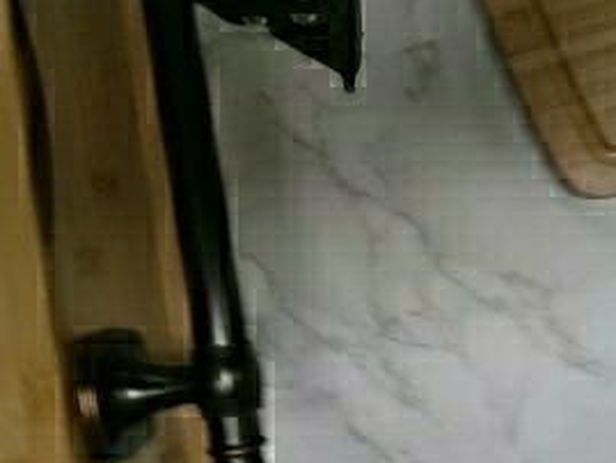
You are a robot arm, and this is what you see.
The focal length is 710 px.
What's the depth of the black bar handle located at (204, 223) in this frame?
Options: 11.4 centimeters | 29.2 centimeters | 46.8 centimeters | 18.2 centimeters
29.2 centimeters
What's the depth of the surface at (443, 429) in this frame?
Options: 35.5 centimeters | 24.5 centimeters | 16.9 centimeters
35.5 centimeters
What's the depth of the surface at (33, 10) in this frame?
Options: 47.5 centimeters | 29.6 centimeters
29.6 centimeters
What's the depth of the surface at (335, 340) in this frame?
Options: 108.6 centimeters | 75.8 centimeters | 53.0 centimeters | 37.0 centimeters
37.0 centimeters
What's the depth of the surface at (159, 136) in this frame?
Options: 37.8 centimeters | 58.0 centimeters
37.8 centimeters
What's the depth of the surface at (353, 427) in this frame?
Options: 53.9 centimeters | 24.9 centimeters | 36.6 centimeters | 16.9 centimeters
36.6 centimeters
